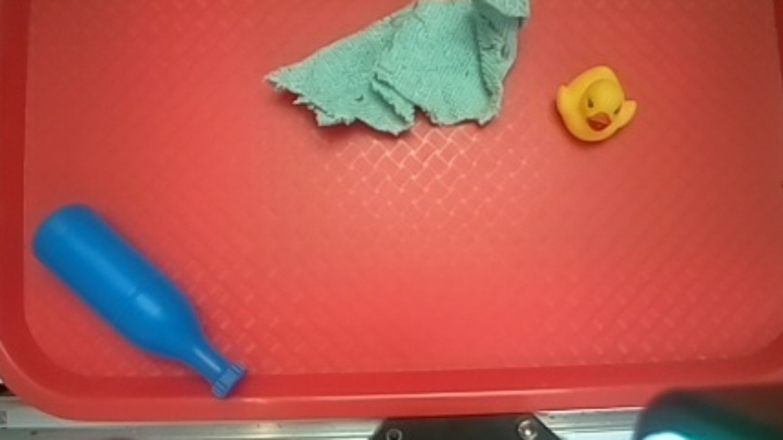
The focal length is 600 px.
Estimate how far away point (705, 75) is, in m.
0.289
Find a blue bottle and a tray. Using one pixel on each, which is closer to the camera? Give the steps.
Blue bottle: pixel (130, 294), depth: about 25.6 cm
Tray: pixel (407, 238), depth: about 28.2 cm
Compare the depths: 25.6 < 28.2
Closer: blue bottle
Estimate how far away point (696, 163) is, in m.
0.287
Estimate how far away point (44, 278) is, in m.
0.279
